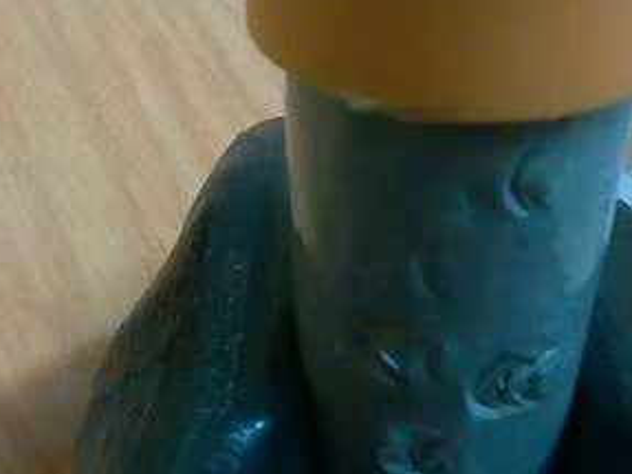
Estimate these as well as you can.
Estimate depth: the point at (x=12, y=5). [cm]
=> Maybe 16.1 centimetres.
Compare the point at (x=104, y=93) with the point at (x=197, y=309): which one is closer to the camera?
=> That's the point at (x=197, y=309).
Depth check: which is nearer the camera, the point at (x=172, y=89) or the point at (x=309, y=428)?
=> The nearer one is the point at (x=309, y=428).
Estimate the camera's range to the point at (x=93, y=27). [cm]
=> Looks like 15.3 centimetres.
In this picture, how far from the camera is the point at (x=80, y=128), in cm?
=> Its depth is about 13.5 centimetres.
